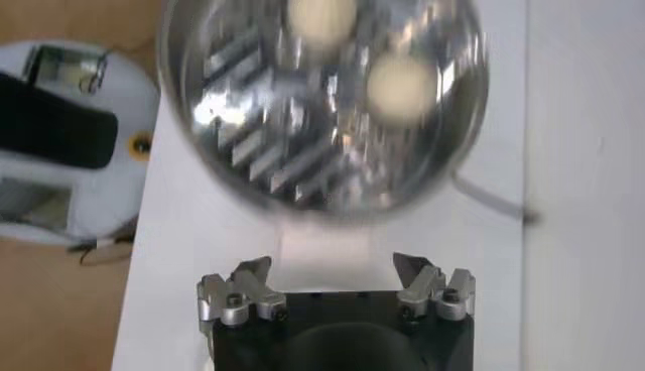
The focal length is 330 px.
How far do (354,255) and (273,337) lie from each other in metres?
0.37

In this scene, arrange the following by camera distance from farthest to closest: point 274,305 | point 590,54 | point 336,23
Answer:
1. point 590,54
2. point 336,23
3. point 274,305

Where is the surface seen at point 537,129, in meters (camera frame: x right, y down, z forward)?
(0.368, -0.107, 0.568)

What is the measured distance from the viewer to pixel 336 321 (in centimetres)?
15.0

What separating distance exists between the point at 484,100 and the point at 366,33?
0.496ft

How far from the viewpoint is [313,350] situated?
130 millimetres

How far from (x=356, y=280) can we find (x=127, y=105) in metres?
0.87

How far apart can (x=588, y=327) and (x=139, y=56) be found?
145.5cm

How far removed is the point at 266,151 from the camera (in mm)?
344

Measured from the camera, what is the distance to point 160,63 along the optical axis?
0.27 meters

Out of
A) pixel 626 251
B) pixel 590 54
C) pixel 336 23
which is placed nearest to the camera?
pixel 336 23

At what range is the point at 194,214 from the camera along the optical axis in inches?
18.39

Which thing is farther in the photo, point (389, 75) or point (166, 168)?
point (166, 168)

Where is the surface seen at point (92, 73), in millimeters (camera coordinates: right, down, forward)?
(-715, -363, 1010)

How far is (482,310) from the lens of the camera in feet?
1.71

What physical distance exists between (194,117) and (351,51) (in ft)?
0.60

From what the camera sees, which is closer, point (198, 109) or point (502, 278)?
point (198, 109)

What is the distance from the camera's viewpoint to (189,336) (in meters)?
0.44

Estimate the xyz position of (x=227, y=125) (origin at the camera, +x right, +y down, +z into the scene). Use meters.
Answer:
(-0.099, -0.067, 0.338)

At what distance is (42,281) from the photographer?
107.7cm

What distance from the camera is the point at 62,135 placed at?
0.82 m

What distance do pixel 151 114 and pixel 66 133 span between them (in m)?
0.22

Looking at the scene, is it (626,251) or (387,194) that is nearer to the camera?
(387,194)
